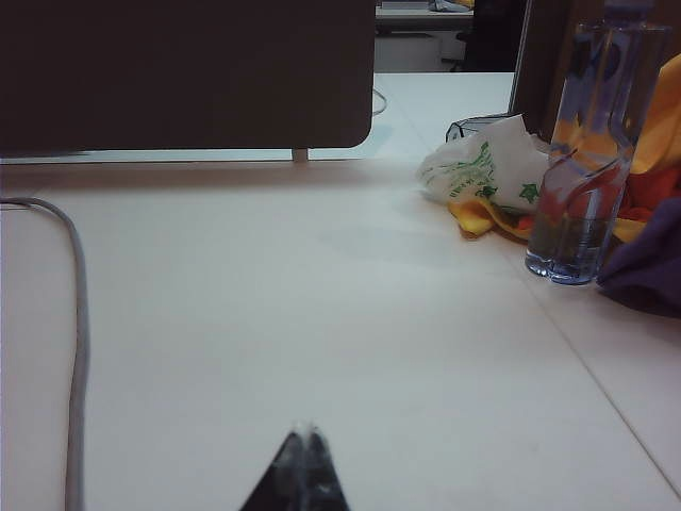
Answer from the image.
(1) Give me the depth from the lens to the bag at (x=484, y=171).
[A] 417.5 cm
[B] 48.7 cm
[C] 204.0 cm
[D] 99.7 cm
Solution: B
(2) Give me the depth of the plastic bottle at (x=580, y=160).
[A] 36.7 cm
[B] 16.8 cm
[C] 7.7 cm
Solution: A
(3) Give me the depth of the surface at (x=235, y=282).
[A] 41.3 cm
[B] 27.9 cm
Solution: A
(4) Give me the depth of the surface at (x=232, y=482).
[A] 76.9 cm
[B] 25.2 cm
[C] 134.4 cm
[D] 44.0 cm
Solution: B
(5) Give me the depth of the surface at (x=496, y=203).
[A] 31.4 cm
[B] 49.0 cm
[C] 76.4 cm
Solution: B
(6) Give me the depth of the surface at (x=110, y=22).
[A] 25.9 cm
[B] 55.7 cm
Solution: B
